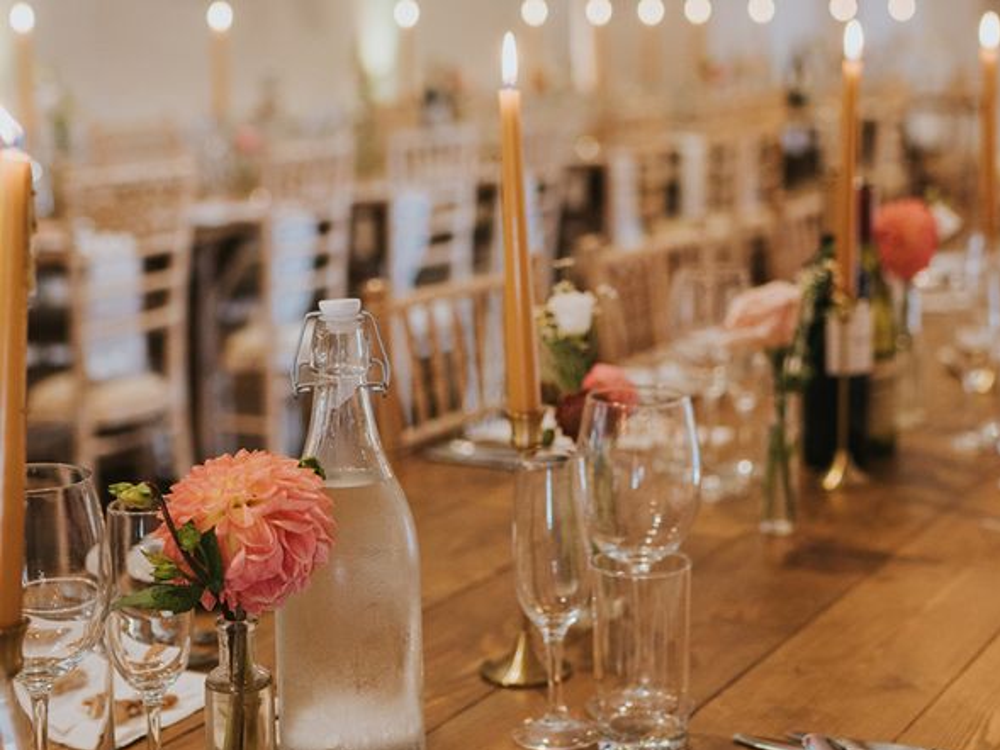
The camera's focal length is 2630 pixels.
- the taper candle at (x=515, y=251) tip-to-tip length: 0.24 m.
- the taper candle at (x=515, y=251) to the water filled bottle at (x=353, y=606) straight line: 0.28 m.
